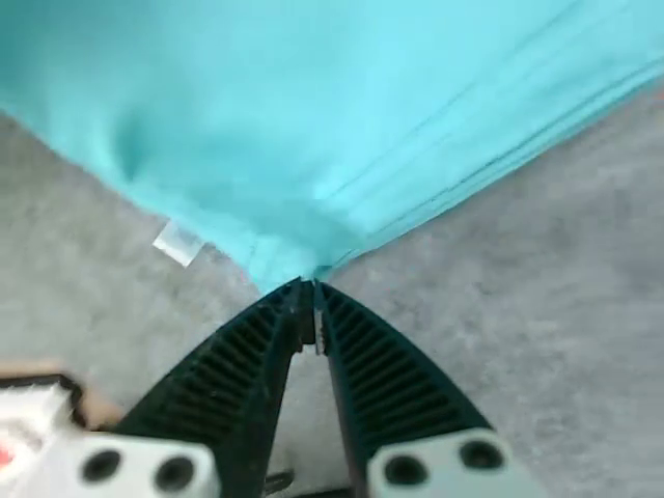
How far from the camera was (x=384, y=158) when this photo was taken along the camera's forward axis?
157mm

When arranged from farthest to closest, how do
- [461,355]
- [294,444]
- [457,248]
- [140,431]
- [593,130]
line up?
[294,444] > [461,355] > [457,248] > [593,130] > [140,431]

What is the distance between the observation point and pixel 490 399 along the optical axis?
21.4cm

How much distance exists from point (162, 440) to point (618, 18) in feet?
0.49

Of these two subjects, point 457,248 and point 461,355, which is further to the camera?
point 461,355

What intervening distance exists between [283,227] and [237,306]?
50 millimetres

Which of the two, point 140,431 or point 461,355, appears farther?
point 461,355

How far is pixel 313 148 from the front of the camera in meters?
0.16

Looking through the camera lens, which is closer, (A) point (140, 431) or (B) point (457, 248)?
(A) point (140, 431)

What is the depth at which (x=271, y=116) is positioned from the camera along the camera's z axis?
0.15 m

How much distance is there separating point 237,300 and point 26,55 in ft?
0.38

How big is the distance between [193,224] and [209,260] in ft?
0.06

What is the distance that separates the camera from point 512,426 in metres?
0.22

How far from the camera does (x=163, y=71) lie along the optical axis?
15.1 cm

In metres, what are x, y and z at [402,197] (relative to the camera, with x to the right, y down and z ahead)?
(0.026, -0.016, 0.163)

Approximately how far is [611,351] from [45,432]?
277mm

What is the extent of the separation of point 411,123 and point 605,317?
0.354 ft

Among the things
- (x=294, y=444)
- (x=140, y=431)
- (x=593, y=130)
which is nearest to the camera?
(x=140, y=431)

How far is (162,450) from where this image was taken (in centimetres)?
7.6

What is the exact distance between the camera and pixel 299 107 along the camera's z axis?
151mm

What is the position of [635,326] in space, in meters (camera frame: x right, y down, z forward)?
(0.118, 0.032, 0.180)

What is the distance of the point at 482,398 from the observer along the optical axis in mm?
215

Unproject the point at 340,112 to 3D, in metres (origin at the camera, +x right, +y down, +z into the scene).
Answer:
(0.005, -0.042, 0.151)
